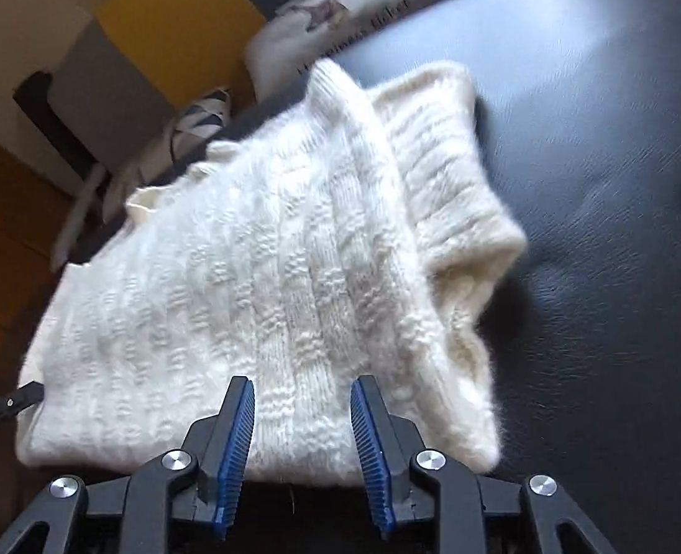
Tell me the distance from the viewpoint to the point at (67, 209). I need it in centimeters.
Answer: 143.1 centimeters
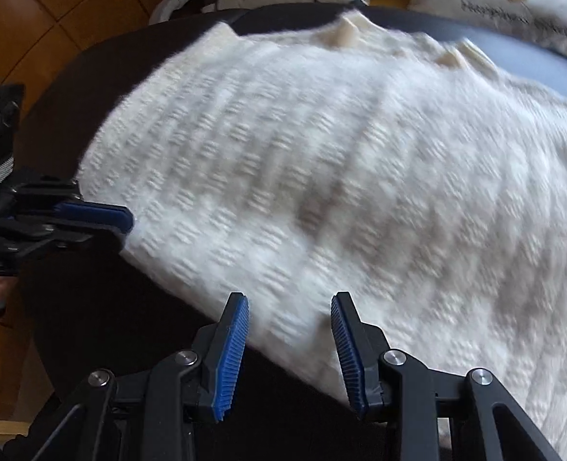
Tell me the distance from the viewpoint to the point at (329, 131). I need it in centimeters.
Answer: 15.7 centimeters
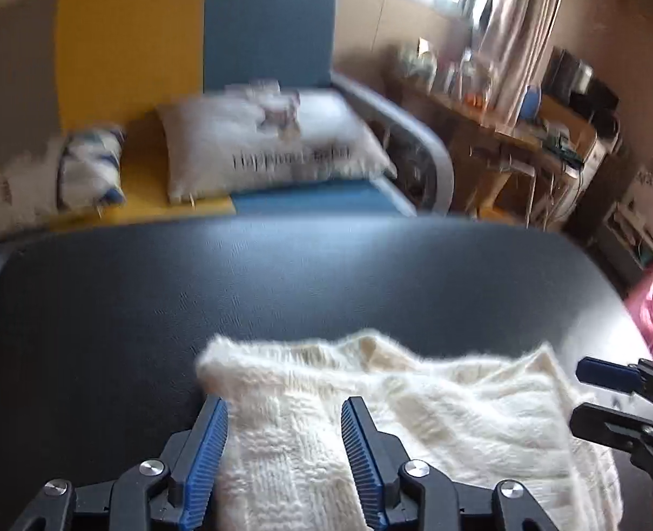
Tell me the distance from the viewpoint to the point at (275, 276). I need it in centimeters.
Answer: 26.3 centimeters
